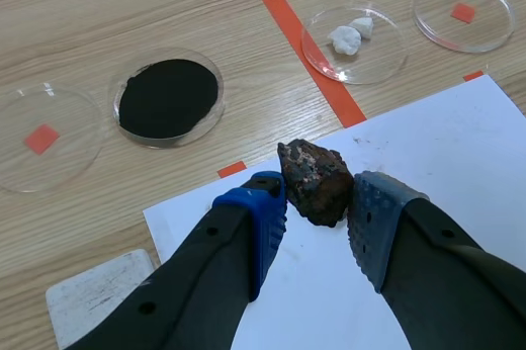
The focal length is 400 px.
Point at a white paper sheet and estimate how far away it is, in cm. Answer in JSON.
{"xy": [483, 147], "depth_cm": 29.5}
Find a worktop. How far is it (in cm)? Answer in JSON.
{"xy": [49, 28], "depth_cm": 33.4}
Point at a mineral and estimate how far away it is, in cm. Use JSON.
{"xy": [316, 184], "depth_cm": 13.1}
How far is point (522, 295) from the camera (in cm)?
7.6
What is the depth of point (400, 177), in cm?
28.1
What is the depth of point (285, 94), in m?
0.310
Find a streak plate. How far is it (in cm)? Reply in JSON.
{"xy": [99, 295], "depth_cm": 22.9}
